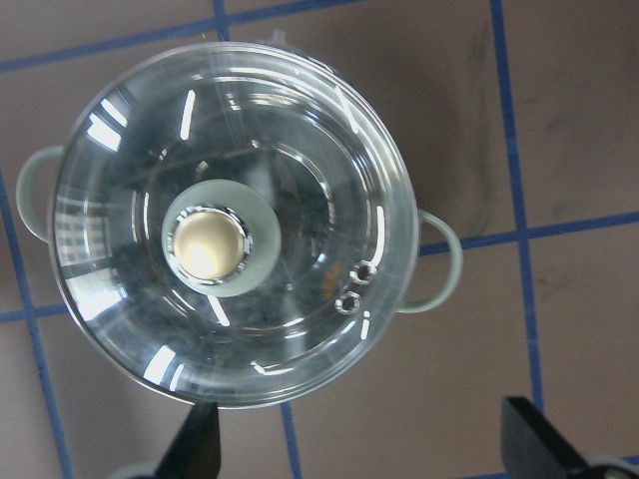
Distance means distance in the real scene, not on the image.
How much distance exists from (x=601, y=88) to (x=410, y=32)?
6.92 inches

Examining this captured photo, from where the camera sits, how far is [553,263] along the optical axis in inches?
16.82

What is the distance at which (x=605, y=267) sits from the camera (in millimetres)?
425

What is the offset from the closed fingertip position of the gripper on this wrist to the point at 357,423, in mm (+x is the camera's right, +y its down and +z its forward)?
(21, 125, 296)

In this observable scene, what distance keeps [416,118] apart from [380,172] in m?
0.132

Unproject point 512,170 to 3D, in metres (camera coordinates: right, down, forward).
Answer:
(0.170, -0.060, 0.419)

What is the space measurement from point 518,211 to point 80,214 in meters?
0.361

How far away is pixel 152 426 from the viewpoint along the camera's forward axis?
0.466m

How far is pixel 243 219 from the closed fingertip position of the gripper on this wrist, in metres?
0.132

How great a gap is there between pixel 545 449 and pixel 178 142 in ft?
1.017

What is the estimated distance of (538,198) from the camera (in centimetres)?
42.1

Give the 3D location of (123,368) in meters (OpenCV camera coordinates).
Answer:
(-0.139, 0.091, 0.317)

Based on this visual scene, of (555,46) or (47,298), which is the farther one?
(47,298)

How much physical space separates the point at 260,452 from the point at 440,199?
12.13 inches

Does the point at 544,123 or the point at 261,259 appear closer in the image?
the point at 261,259

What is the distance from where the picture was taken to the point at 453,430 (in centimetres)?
45.2

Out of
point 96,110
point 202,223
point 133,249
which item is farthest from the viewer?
point 133,249

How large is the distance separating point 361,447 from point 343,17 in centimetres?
40.9

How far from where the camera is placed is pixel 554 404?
444 mm

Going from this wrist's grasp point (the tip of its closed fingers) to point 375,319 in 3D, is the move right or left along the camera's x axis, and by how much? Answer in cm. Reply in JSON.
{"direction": "right", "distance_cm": 2.3}

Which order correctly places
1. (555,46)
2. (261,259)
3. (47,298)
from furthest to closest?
(47,298), (555,46), (261,259)

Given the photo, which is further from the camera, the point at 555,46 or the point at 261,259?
the point at 555,46

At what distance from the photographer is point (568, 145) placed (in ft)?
1.357

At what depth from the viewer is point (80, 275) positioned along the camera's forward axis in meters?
0.318

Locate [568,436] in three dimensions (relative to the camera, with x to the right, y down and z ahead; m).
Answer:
(0.237, 0.195, 0.447)

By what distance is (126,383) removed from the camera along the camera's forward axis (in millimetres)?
462

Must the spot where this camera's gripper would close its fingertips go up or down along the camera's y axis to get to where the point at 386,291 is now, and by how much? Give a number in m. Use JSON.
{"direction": "up", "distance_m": 0.022}
